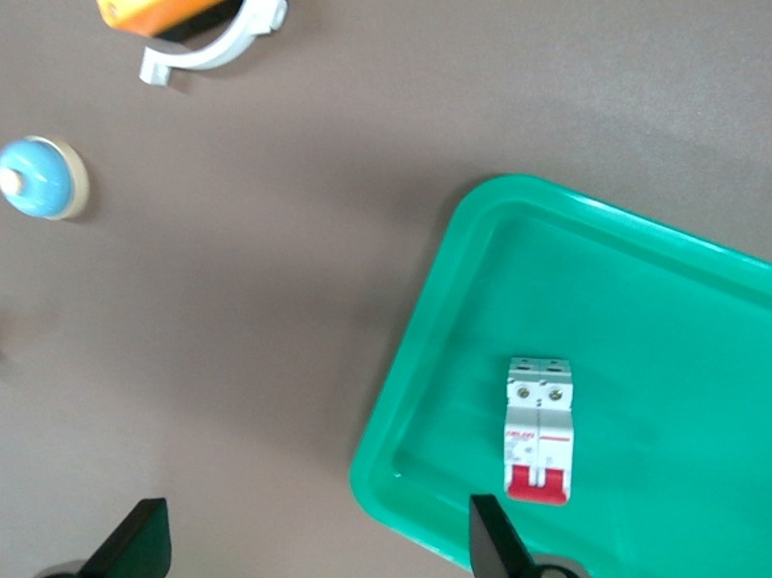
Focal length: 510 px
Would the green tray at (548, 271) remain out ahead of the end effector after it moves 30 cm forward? nope
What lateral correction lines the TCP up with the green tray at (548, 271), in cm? 13.2 cm to the right
